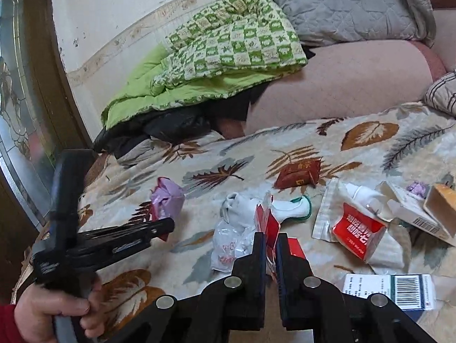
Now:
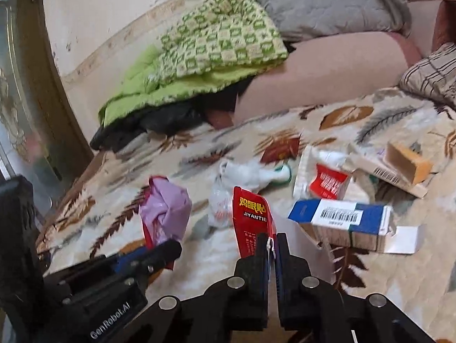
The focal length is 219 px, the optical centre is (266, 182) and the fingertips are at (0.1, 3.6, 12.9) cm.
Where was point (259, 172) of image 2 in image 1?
[273, 205]
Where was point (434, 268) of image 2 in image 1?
out of view
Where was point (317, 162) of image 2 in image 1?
[344, 201]
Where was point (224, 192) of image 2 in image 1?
[232, 231]
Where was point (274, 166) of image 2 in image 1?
[290, 193]
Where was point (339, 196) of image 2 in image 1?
[370, 248]
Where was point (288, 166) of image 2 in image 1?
[307, 197]
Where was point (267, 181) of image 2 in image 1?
[283, 218]
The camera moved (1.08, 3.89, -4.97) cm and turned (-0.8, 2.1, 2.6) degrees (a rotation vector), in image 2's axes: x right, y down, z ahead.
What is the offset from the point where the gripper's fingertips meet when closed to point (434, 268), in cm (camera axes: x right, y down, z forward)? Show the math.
In image 1: out of view, so can't triangulate
Estimated depth ≈ 15.0 cm
Right of the camera ≈ 15.9 cm
Down from the camera ≈ 8.1 cm
Offset = (right, down, depth) - fingertips = (15.9, 8.1, 15.0) - (0.1, 3.6, 12.9) = (15.8, 4.5, 2.1) cm
Between the fingers? no
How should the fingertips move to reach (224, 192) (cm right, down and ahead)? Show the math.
In image 1: (232, 231)
Lens distortion: small
Corrected for the turn = (232, 231) rotated by (0.8, -2.1, -2.6) degrees = (226, 230)
Disparity in y = 230 - 192 = 38 px
Pixels from centre = 230 - 182 = 48 px
Depth = (focal length × move down - pixels from centre × move ahead) / disparity = (219 × 3.89 - 48 × (-4.97)) / 38 = (851.91 - (-238.56)) / 38 = 1090.47 / 38 = 28.7 cm
Right of the camera = (x - centre x) × depth / focal length = (224 - 266) × 28.7 / 219 = -5.5 cm
Down from the camera = (y - centre y) × depth / focal length = (192 - 182) × 28.7 / 219 = 1.3 cm
Offset = (right, down, depth) - fingertips = (-5.5, 1.3, 28.7) - (0.1, 3.6, 12.9) = (-5.6, -2.3, 15.8) cm
Between the fingers? no
